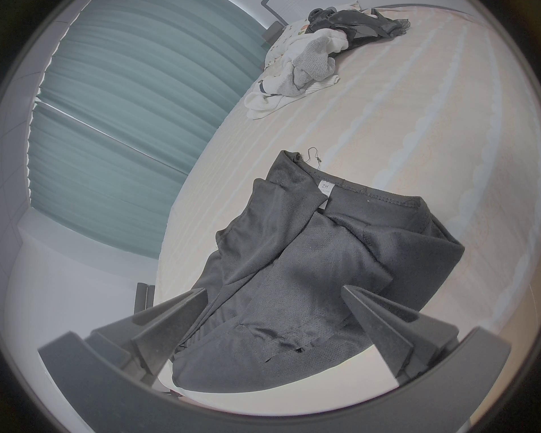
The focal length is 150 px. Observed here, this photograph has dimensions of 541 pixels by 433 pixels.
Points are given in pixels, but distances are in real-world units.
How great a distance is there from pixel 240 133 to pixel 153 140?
1.293 metres

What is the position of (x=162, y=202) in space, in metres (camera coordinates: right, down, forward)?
(-1.326, -0.176, 1.541)

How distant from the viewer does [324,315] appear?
0.332ft

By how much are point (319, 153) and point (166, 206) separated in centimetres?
197.3

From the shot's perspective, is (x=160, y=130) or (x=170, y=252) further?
(x=160, y=130)

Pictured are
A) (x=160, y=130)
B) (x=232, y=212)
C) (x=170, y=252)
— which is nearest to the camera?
(x=232, y=212)

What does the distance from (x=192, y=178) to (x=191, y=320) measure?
1042 millimetres

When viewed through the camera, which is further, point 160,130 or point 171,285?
point 160,130

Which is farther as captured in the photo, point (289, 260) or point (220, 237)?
point (220, 237)

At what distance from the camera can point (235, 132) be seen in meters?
0.547

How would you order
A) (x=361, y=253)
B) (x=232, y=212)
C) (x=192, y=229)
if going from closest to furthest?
(x=361, y=253), (x=232, y=212), (x=192, y=229)

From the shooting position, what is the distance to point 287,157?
201 mm

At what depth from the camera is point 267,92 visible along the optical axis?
31.7cm

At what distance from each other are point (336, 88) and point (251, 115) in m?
0.280

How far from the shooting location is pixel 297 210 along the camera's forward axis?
0.525ft

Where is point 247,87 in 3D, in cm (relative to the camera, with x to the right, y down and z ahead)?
(-22.1, -125.0, 113.0)

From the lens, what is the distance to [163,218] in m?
1.672

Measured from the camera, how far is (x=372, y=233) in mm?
99

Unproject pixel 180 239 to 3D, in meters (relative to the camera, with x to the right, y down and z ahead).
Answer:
(-0.378, 0.095, 0.557)

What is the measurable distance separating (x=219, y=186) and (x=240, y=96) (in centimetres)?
132.0

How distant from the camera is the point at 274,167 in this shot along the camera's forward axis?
0.697 ft

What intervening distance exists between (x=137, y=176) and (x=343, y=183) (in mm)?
1917

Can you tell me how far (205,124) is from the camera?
4.023ft
